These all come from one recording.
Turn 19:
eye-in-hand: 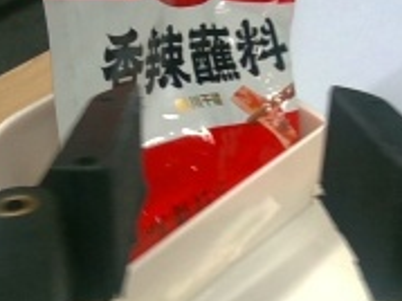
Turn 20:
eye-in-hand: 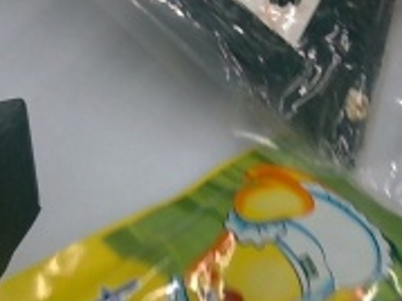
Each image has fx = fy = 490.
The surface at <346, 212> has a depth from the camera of 17 centimeters.
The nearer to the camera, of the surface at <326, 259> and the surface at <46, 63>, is the surface at <326, 259>.
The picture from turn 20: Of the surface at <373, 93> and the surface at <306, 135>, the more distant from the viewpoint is the surface at <373, 93>.
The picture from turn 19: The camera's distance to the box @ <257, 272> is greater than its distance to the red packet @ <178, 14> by 3 centimeters.
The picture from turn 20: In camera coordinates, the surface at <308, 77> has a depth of 21 centimeters.
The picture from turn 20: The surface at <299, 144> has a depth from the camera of 21 centimeters.
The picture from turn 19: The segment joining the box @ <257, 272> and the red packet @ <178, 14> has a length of 13 centimeters.
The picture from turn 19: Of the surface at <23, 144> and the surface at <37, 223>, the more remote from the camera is the surface at <23, 144>.
